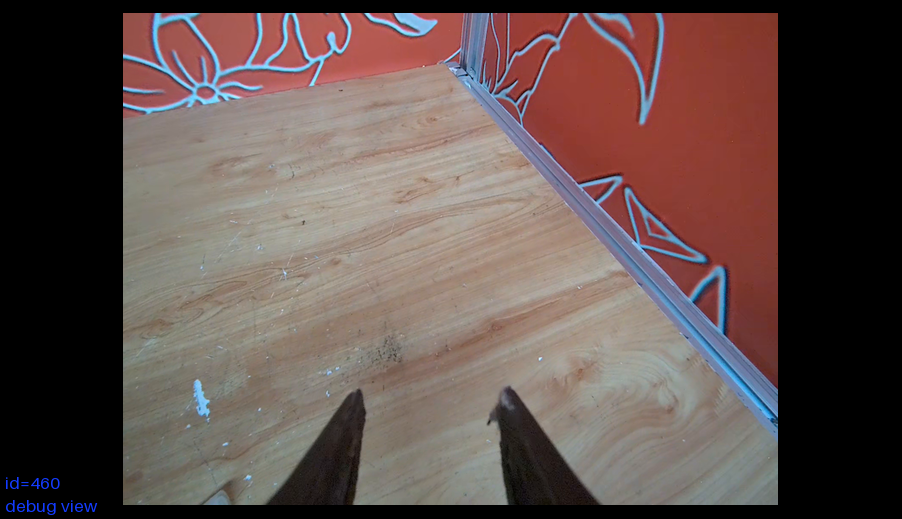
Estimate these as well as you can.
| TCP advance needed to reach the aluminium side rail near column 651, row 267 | 22 centimetres. |
